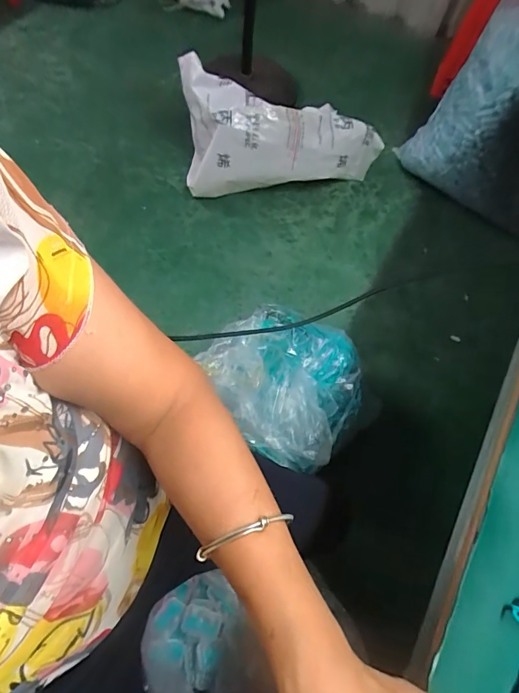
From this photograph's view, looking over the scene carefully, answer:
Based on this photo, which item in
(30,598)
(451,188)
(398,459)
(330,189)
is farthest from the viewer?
(330,189)

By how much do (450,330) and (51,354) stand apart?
3.908ft

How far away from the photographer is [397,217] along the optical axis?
4.900 ft

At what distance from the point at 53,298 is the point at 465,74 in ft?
4.831

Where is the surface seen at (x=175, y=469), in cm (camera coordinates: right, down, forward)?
(-5.8, 8.5, 27.6)

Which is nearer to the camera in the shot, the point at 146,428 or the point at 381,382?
the point at 146,428

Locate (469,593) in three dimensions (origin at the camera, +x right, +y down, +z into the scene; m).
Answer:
(0.158, 0.186, 0.306)

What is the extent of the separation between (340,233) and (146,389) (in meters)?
1.271

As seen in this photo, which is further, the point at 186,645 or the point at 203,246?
the point at 203,246

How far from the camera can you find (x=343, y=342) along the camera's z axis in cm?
101.3

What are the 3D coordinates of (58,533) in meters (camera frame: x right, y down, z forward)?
(-0.131, 0.122, 0.258)

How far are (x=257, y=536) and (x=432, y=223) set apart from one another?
1.472 meters

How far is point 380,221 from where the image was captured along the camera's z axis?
5.000 ft

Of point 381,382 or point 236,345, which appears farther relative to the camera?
point 381,382

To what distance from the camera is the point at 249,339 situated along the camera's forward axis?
92.2 cm

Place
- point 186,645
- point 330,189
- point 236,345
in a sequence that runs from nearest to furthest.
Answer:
point 186,645, point 236,345, point 330,189

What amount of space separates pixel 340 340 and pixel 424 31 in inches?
61.40

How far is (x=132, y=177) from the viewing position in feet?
5.162

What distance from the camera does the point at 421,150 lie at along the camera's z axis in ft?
4.734

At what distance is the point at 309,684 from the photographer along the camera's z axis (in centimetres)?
21.4

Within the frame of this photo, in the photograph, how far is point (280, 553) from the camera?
254 mm

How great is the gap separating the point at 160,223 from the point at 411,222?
36.33 inches

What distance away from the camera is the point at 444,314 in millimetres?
1144
